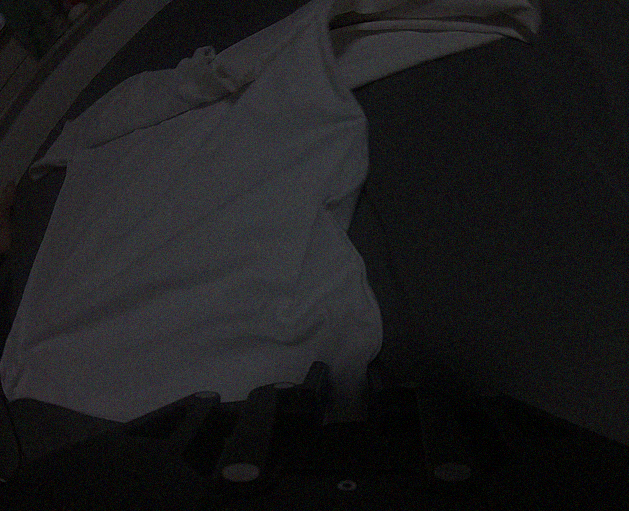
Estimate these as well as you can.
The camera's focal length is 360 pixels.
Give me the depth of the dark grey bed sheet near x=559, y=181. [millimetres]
About 150 mm.
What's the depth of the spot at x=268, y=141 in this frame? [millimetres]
About 228 mm.
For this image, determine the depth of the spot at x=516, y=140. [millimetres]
About 170 mm.
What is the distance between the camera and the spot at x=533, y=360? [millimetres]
About 124 mm.
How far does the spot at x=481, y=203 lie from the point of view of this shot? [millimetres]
About 163 mm.
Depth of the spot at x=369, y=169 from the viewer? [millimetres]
About 197 mm.
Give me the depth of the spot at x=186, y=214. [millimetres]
About 234 mm.
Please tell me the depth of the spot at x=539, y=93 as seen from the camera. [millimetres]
About 175 mm.
